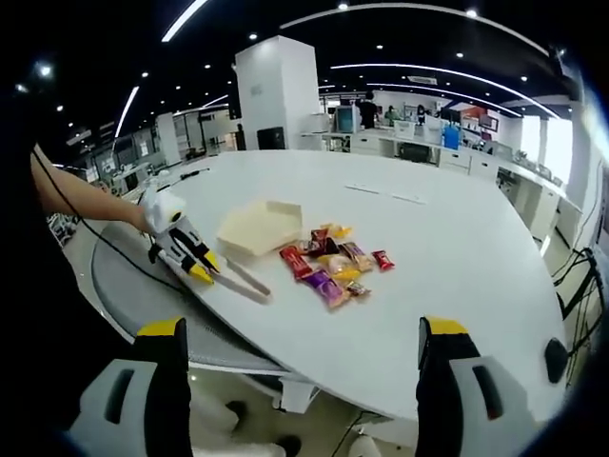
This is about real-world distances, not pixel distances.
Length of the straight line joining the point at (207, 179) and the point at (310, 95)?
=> Roughly 300.1 centimeters.
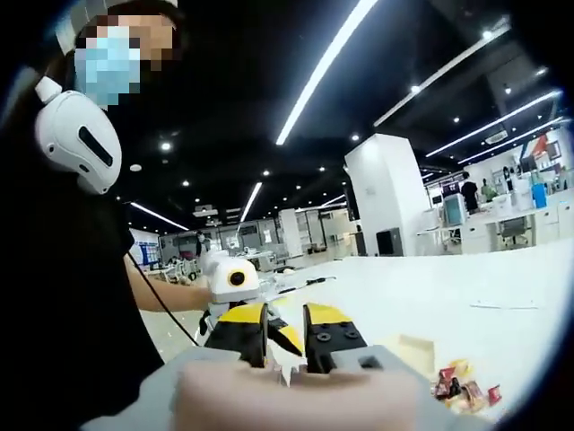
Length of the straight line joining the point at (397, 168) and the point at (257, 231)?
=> Roughly 419.7 centimeters.
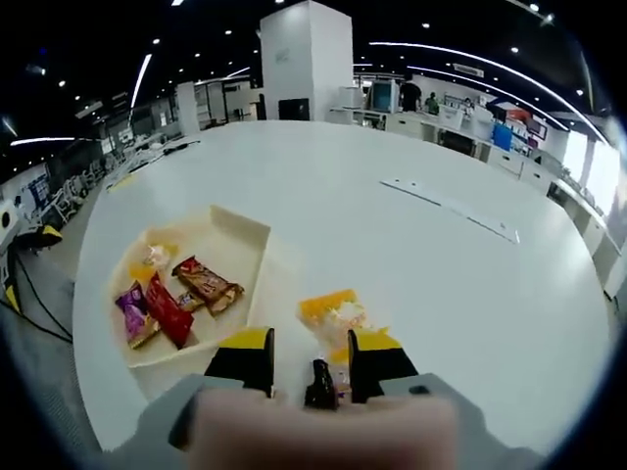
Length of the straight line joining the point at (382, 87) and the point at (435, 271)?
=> Roughly 235.0 centimeters.
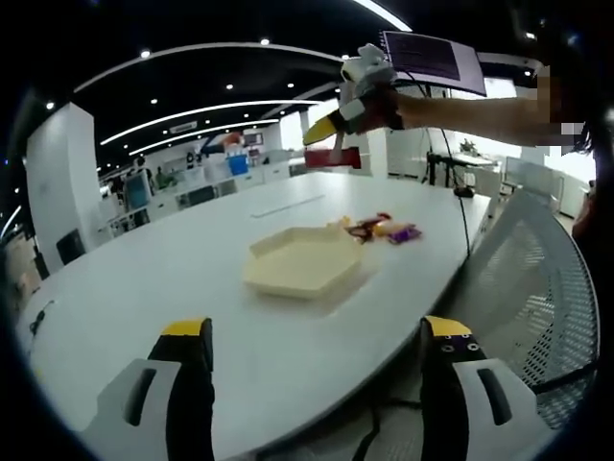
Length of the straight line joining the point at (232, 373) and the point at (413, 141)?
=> Roughly 522.1 centimeters.
